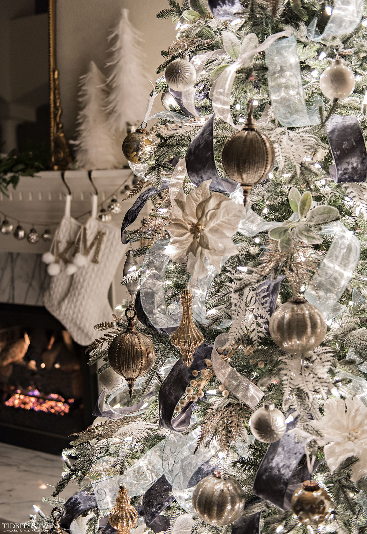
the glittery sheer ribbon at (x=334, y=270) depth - 1120 millimetres
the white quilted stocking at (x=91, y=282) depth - 2381 millimetres
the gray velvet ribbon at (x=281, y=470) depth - 1076 millimetres
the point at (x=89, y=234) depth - 2340 millimetres
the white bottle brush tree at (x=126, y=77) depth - 2230 millimetres
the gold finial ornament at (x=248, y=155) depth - 1027 millimetres
